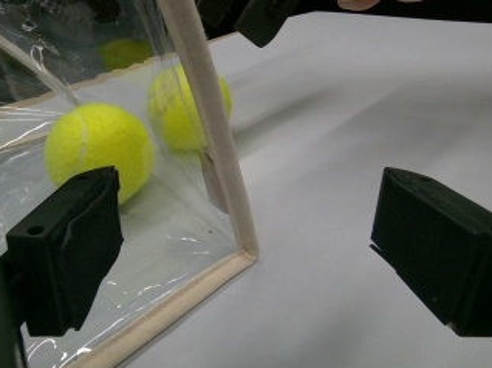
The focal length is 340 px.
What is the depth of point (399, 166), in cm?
23.8
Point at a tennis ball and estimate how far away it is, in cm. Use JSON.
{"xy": [98, 138], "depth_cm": 19.1}
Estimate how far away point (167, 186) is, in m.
0.244
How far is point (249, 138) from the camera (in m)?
0.289
